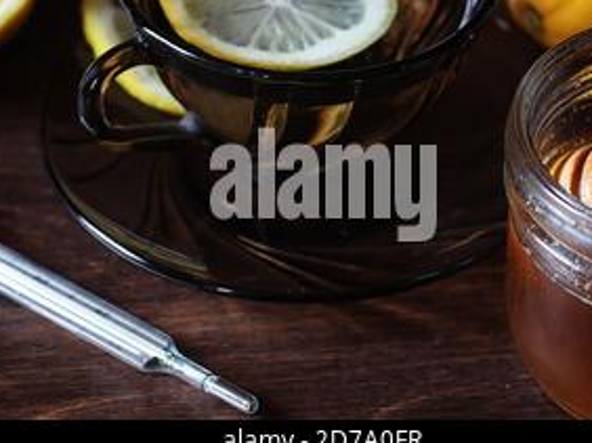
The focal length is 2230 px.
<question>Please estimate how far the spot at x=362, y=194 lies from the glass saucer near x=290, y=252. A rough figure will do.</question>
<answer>3 centimetres</answer>
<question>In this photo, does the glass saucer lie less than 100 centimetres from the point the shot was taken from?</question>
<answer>yes</answer>
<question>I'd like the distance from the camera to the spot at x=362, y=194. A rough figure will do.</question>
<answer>65 centimetres</answer>
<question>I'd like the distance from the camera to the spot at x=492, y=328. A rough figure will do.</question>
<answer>63 centimetres</answer>
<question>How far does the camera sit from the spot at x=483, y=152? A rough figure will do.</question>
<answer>67 centimetres</answer>
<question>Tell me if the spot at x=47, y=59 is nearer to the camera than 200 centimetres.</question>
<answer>yes</answer>
